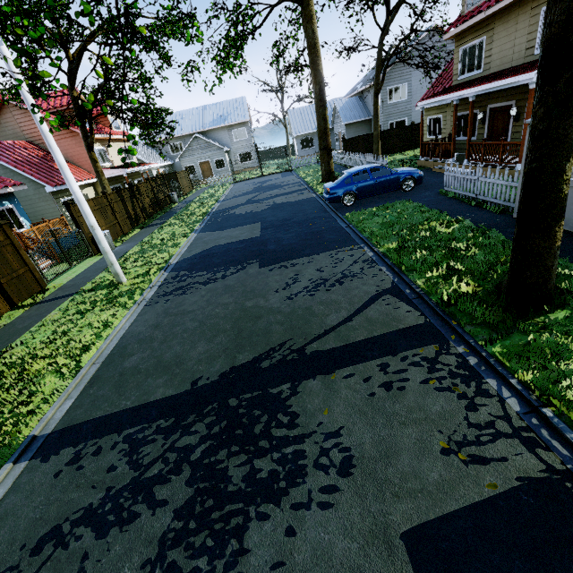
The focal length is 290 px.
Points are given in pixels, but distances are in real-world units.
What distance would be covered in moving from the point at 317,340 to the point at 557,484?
3349 mm

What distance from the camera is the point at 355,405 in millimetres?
3893

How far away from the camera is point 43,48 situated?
1534 cm

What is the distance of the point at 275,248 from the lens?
1020 centimetres

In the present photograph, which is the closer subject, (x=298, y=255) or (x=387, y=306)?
(x=387, y=306)

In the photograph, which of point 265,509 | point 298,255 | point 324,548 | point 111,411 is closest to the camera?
point 324,548

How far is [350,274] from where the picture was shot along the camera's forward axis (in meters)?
7.32

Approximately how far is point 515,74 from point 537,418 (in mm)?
12527

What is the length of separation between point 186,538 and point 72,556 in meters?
1.24

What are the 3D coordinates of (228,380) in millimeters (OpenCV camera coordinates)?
(-965, 1564, 4789)

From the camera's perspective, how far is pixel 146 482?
3.51 m

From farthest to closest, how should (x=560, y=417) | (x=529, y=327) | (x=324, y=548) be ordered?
(x=529, y=327), (x=560, y=417), (x=324, y=548)

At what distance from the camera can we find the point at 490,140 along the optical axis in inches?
568

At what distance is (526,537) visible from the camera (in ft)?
7.97

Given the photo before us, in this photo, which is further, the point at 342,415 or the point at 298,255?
the point at 298,255

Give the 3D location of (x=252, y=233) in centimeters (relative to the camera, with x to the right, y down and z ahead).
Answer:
(-147, -233, 1255)

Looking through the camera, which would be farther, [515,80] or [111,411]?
[515,80]

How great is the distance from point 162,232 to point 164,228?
3.39ft

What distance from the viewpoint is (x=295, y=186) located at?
21.8 m

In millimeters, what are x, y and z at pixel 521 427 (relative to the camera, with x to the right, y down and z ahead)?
(2658, 1595, 3240)

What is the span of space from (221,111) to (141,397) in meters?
44.8

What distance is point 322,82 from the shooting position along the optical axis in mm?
17094

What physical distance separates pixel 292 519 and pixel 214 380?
2.46 metres
